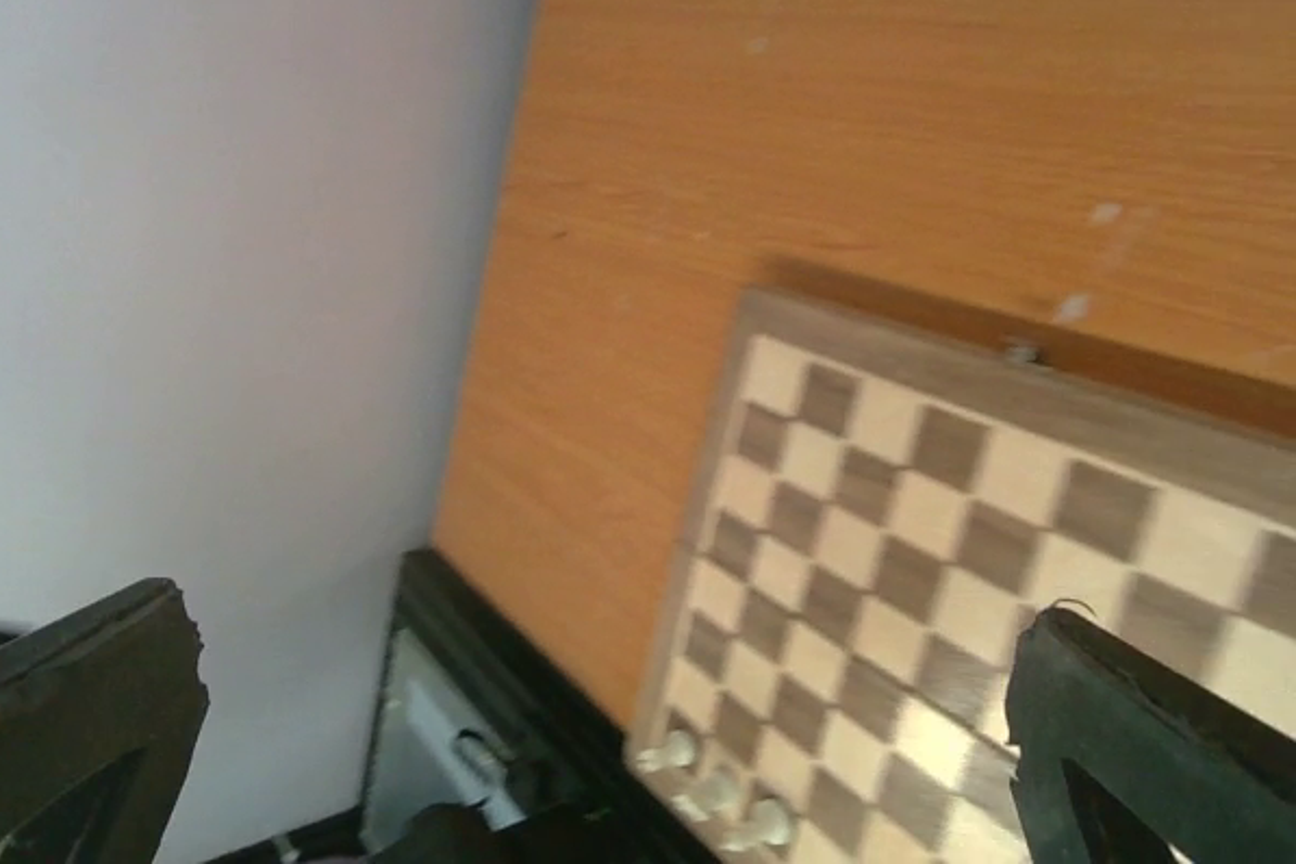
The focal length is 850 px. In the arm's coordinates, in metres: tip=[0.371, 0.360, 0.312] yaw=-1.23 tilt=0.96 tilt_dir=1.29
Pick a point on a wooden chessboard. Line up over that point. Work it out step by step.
Wooden chessboard: pixel (908, 493)
Going straight down, the gripper lands at: (1263, 478)
Error right in the picture ≈ -0.124 m
Error up in the picture ≈ -0.017 m
Picture right, in the arm's axes = (cos(yaw), sin(yaw)) = (cos(-1.23), sin(-1.23)) = (0.334, -0.942)
Picture up, in the arm's axes = (-sin(yaw), cos(yaw)) = (0.942, 0.334)
Move = error right × picture right + error up × picture up = -0.124 × (0.334, -0.942) + (-0.017) × (0.942, 0.334) = (-0.057, 0.111) m
New position = tip + move = (0.371, 0.360) + (-0.057, 0.111) = (0.314, 0.471) m
Length of the move = √((-0.057)² + 0.111²) = 0.125 m
Lined up before moving (within 0.02 m)? 0.125 ≥ 0.02, so no
